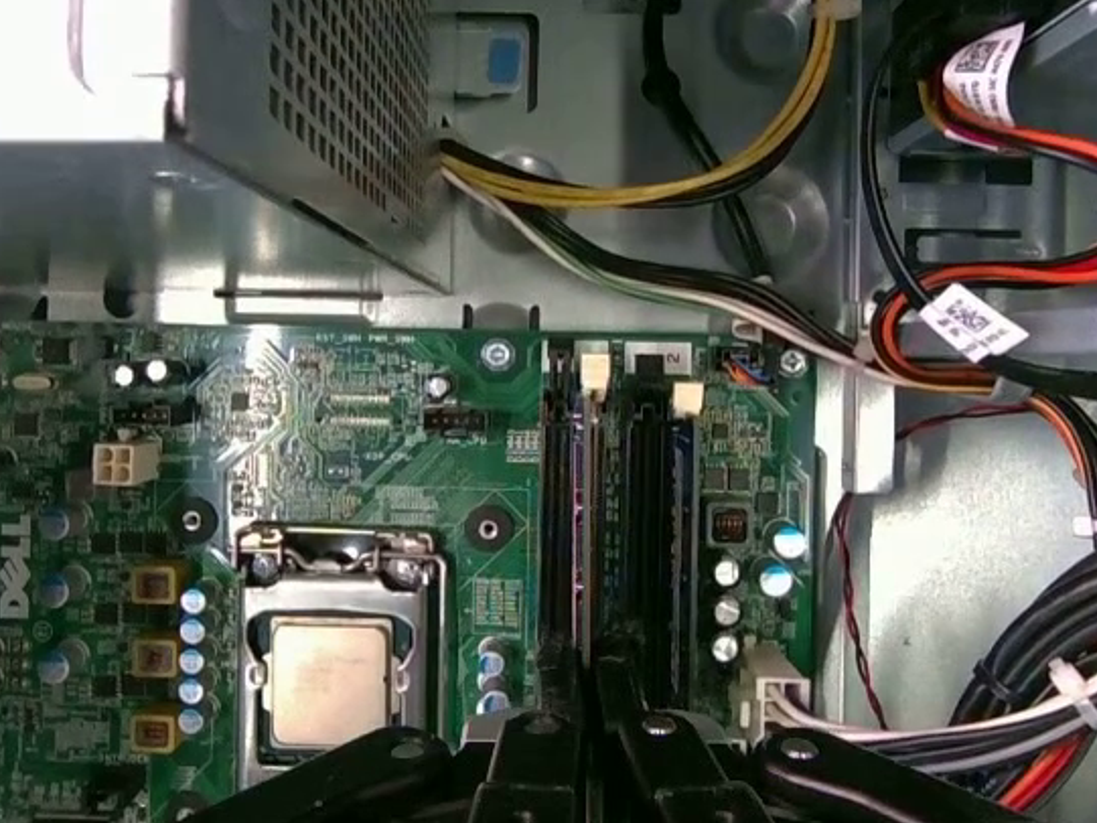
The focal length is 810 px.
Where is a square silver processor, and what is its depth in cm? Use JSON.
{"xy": [331, 667], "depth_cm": 19.5}
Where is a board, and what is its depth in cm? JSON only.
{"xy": [319, 426], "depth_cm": 20.1}
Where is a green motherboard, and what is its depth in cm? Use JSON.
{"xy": [165, 532], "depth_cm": 20.2}
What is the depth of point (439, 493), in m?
0.200
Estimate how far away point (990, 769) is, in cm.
14.6
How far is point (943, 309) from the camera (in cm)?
13.0
